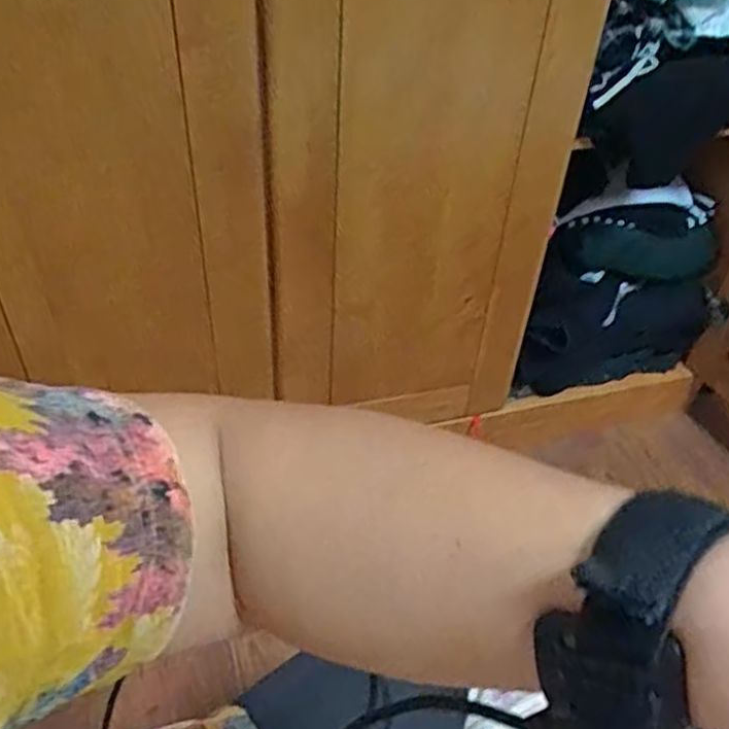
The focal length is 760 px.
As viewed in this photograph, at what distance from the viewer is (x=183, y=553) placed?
8.97 inches

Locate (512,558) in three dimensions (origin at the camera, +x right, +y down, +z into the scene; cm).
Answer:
(3.8, 5.0, 19.6)

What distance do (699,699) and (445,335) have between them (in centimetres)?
92.1

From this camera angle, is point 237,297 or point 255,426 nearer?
point 255,426

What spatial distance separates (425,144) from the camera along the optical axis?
910 millimetres

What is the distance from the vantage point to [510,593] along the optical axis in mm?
194

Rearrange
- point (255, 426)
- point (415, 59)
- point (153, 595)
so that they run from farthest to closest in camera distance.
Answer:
point (415, 59), point (255, 426), point (153, 595)

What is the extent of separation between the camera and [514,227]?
0.996 meters

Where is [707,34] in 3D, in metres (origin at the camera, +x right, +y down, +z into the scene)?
(0.445, -0.428, 0.971)

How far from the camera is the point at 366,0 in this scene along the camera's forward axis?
0.766 m

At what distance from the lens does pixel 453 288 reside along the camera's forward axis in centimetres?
103.2

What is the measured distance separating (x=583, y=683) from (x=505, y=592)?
0.027m

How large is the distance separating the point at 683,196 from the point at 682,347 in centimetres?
26.4

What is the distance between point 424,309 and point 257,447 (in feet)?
2.639

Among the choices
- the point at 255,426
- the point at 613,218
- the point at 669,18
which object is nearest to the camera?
the point at 255,426

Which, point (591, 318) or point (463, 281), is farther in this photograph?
point (591, 318)

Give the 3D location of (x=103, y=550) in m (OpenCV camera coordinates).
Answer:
(-0.072, 0.051, 0.209)

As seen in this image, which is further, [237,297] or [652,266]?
[652,266]

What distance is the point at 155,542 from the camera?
0.729 feet

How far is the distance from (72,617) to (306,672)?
1.342 ft

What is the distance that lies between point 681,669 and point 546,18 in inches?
30.90

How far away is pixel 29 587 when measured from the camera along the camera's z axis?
0.194m

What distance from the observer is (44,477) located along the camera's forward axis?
0.203 meters
